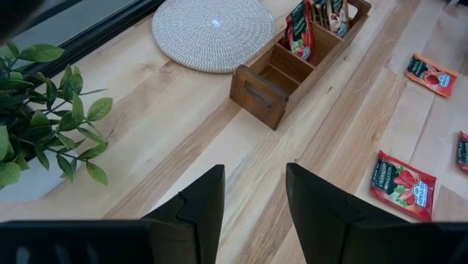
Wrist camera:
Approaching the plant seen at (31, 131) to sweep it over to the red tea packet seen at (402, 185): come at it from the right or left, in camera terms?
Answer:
Left
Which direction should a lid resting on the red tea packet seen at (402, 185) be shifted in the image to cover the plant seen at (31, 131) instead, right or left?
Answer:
Left
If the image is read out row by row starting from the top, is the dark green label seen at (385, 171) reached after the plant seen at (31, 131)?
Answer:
Yes
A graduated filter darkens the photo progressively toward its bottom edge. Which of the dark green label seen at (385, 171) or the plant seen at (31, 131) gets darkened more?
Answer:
The dark green label
